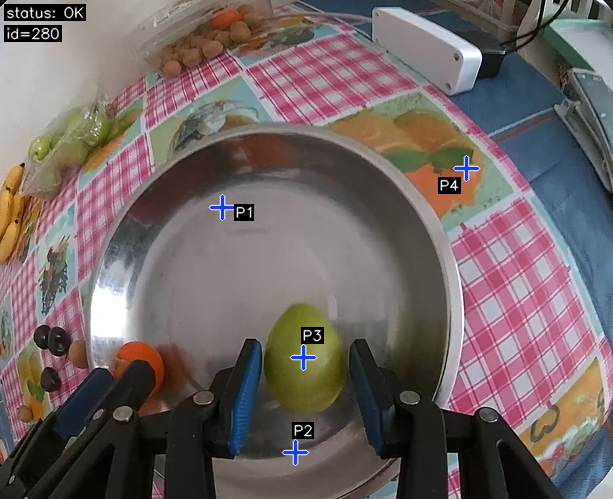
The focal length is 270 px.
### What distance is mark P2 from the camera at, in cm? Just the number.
12.1

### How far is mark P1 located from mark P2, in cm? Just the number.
16.3

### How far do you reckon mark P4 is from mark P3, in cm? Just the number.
15.9

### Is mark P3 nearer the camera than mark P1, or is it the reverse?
mark P3

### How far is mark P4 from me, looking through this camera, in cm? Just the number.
15.8

